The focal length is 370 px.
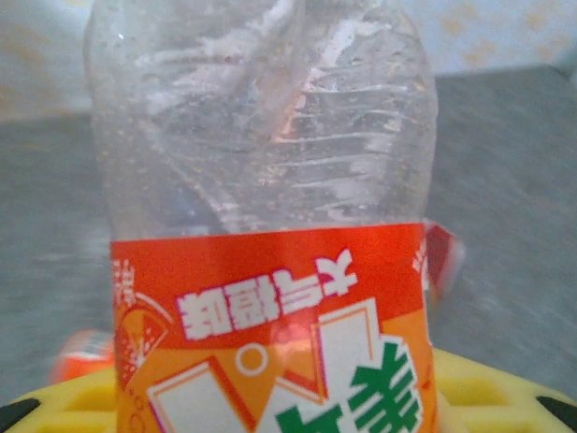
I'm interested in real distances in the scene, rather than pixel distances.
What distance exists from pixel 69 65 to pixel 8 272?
259 millimetres

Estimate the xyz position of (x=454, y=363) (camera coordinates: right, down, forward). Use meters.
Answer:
(0.034, 0.030, 0.075)

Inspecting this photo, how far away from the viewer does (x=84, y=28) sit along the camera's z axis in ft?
1.374

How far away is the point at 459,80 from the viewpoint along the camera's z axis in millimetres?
617

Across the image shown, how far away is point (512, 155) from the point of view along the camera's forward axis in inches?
21.28

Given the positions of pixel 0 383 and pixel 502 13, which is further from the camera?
pixel 502 13

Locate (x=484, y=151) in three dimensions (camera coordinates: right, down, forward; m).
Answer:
(0.286, -0.095, 0.540)

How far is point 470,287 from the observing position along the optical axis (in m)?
0.425

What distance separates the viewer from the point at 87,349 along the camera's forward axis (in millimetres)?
292

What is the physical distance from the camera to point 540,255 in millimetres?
457

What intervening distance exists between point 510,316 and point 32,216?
553 mm

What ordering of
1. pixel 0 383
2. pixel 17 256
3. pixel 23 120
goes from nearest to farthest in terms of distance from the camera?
1. pixel 0 383
2. pixel 17 256
3. pixel 23 120

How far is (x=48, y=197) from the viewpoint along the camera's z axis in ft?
1.398

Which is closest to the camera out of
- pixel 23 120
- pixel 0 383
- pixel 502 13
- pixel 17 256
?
pixel 0 383

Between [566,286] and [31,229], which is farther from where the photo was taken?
[566,286]

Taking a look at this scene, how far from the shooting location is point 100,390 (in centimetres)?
7.0

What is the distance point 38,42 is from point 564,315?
68.0 centimetres

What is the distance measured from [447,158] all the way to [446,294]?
8.13 inches

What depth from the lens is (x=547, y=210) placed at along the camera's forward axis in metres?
0.495

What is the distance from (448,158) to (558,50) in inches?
13.27

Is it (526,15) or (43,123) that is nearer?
(43,123)

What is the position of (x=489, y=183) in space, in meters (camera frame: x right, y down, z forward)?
(0.276, -0.045, 0.508)
